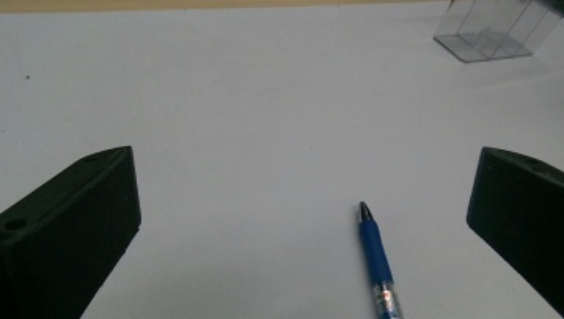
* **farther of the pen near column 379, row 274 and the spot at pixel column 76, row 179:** pen near column 379, row 274
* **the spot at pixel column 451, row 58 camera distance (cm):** 39.0
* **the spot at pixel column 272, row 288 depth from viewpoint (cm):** 18.3
